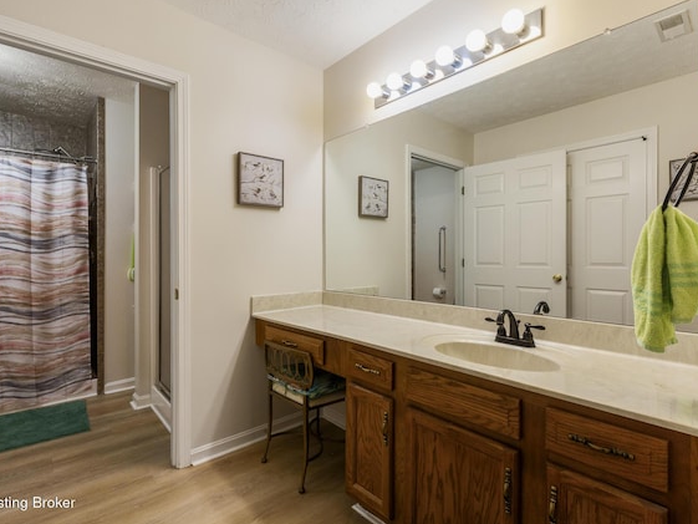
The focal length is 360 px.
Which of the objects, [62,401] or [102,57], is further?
[62,401]

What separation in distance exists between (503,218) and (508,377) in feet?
2.98

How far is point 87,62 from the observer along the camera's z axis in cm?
165

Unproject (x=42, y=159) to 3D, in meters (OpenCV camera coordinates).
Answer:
(-2.50, -0.83, 2.83)

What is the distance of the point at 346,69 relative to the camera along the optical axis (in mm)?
2407

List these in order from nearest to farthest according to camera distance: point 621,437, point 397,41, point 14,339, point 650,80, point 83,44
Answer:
point 621,437
point 650,80
point 83,44
point 397,41
point 14,339

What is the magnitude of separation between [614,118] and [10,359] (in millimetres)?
3947

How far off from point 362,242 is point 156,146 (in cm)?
175

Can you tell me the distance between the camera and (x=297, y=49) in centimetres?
229

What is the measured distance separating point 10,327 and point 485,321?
3.31 metres

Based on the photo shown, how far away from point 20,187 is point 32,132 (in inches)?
37.3

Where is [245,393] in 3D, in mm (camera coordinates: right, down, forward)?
(-645, 818, 2222)

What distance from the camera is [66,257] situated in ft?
9.28

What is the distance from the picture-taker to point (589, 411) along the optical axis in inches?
37.8

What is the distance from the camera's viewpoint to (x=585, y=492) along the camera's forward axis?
958mm

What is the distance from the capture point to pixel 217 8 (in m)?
1.89

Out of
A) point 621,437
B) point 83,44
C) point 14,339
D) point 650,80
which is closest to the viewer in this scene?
point 621,437

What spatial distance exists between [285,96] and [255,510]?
234 cm

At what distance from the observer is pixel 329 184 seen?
8.42ft

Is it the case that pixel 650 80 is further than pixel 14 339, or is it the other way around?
pixel 14 339

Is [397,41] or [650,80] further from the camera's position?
[397,41]

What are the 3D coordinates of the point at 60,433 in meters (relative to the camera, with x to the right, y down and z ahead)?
(-1.87, 1.11, 2.27)

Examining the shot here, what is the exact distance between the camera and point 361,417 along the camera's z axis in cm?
155
